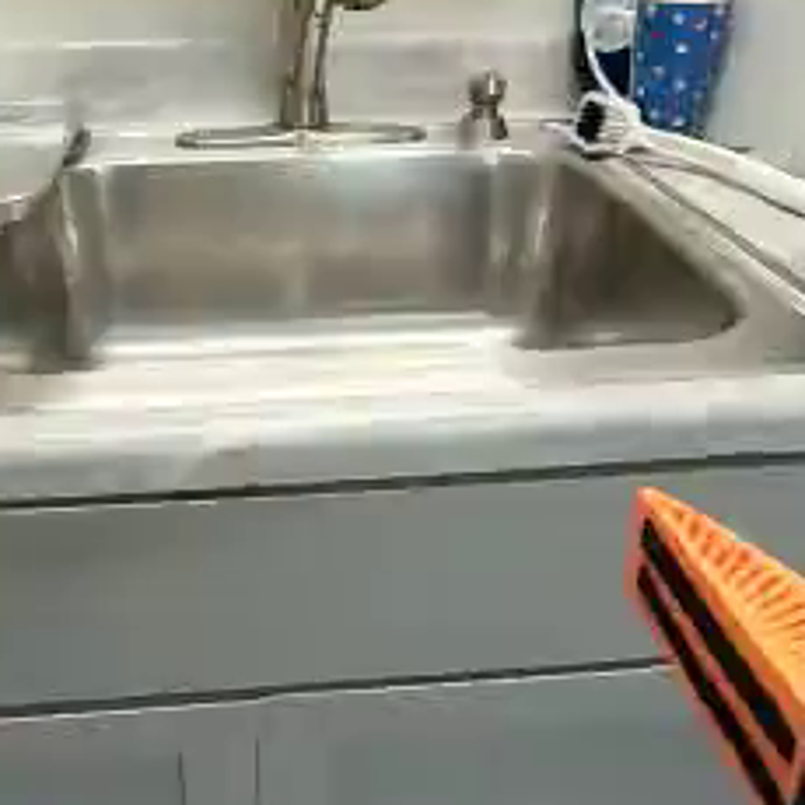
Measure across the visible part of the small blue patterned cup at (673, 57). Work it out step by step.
True size ≈ 7.8 cm
Opposite edges: (636, 53), (719, 64)
Size in pixels = sqrt((719 - 636)^2 + (64 - 53)^2) = 84 px
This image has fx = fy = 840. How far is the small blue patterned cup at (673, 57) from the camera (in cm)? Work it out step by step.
Depth = focal length * true size / size in pixels = 840 * 7.8 / 84 = 78.0 cm
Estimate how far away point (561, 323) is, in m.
0.841
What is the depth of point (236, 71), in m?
0.923
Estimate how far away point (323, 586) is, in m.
0.479
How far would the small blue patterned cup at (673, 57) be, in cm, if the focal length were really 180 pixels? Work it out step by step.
Depth = focal length * true size / size in pixels = 180 * 7.8 / 84 = 16.7 cm
